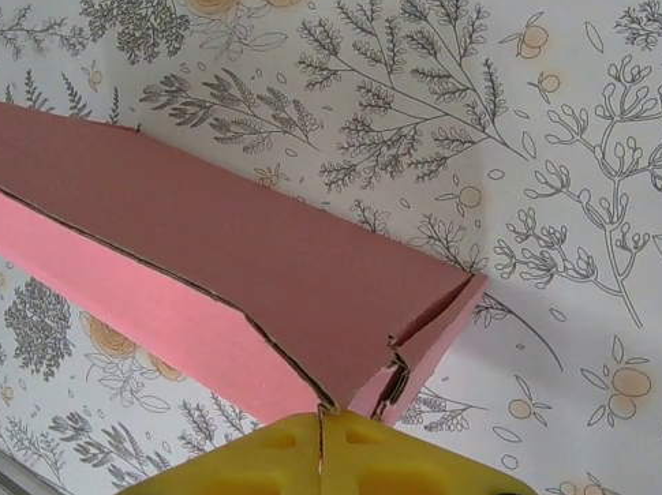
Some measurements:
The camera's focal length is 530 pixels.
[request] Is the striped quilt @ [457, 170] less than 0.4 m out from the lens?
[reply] not in the image
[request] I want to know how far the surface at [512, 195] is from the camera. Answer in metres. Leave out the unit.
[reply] 0.221
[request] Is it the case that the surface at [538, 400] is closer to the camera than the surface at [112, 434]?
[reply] yes
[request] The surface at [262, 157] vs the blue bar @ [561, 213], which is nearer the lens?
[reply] not in view
